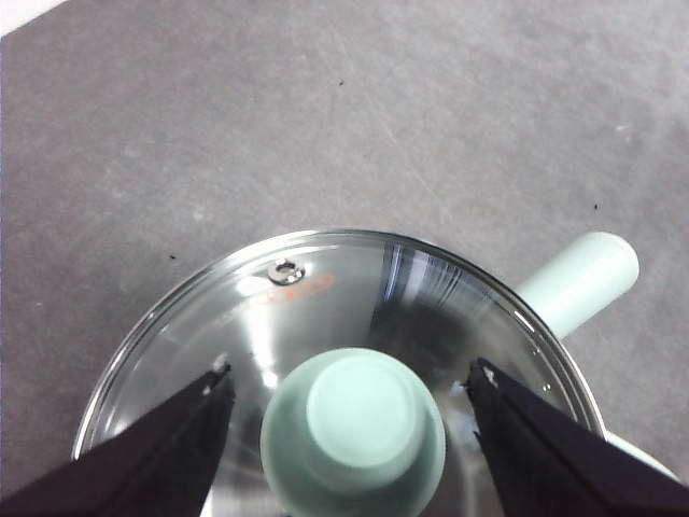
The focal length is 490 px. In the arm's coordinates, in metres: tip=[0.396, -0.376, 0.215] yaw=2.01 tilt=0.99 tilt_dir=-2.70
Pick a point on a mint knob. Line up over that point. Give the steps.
Mint knob: at (353, 433)
Where the gripper would land: (356, 376)
Gap right in the picture ~ -0.001 m
Gap up in the picture ~ -0.016 m
Picture right, in the arm's axes = (cos(yaw), sin(yaw)) = (cos(2.01), sin(2.01)) = (-0.425, 0.905)
Picture up, in the arm's axes = (-sin(yaw), cos(yaw)) = (-0.905, -0.425)
Move = gap right * picture right + gap up * picture up = -0.001 * (-0.425, 0.905) + (-0.016) * (-0.905, -0.425) = (0.015, 0.006) m
Target = tip + move = (0.396, -0.376) + (0.015, 0.006) = (0.411, -0.370) m
Length of the move = sqrt(0.015**2 + 0.006**2) = 0.016 m
Lined up already (within 0.02 m)? 0.016 < 0.02, so yes
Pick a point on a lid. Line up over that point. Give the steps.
Lid: at (323, 323)
Where the gripper would land: (356, 376)
Gap right in the picture ~ -0.013 m
Gap up in the picture ~ 0.040 m
Picture right, in the arm's axes = (cos(yaw), sin(yaw)) = (cos(2.01), sin(2.01)) = (-0.425, 0.905)
Picture up, in the arm's axes = (-sin(yaw), cos(yaw)) = (-0.905, -0.425)
Move = gap right * picture right + gap up * picture up = -0.013 * (-0.425, 0.905) + 0.040 * (-0.905, -0.425) = (-0.031, -0.029) m
Target = tip + move = (0.396, -0.376) + (-0.031, -0.029) = (0.365, -0.405) m
Length of the move = sqrt((-0.031)**2 + (-0.029)**2) = 0.042 m
Lined up already (within 0.02 m)? 0.042 >= 0.02, so no
